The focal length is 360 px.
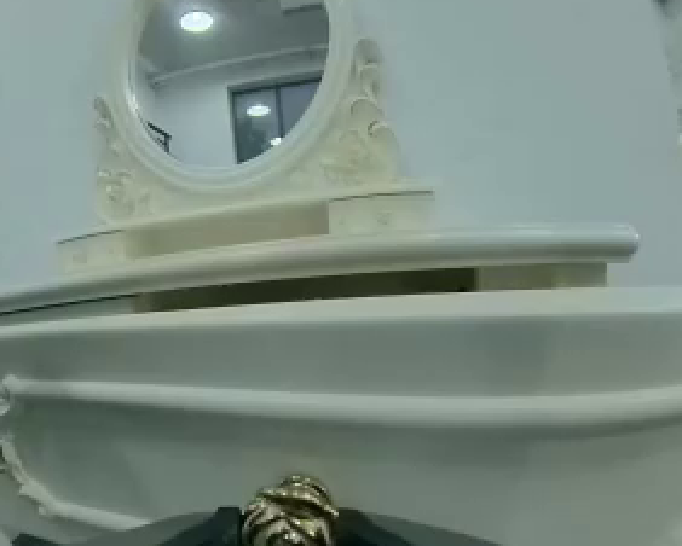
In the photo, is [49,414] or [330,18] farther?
[330,18]

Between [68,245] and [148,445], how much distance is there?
0.687m

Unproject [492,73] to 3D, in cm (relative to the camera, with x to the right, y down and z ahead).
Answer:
(31.3, -41.1, 71.1)

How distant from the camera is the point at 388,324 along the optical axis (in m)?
0.099

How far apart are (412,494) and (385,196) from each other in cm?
52.0

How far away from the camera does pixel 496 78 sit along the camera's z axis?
712 mm

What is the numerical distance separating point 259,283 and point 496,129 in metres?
0.630

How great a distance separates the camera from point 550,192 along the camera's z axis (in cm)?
71.3

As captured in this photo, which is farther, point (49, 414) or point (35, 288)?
point (35, 288)

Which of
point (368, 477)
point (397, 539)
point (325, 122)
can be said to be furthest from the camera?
point (325, 122)

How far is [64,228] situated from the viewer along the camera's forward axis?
0.736 metres

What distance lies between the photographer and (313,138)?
693 mm

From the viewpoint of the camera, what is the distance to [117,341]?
0.351 feet

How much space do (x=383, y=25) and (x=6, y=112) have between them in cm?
98.8

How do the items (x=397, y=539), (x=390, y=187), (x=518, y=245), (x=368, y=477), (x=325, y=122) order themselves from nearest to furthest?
(x=397, y=539)
(x=368, y=477)
(x=518, y=245)
(x=390, y=187)
(x=325, y=122)

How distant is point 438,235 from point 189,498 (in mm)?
240

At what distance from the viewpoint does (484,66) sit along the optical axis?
0.712 metres

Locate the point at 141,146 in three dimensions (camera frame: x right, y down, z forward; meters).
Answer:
(-0.415, -0.285, 0.706)

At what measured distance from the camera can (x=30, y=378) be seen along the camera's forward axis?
0.106 meters

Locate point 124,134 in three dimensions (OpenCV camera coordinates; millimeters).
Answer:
(-457, -319, 704)

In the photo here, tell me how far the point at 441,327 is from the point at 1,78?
1310 millimetres

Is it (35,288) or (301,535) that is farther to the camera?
(35,288)

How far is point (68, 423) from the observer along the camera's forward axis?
4.18 inches
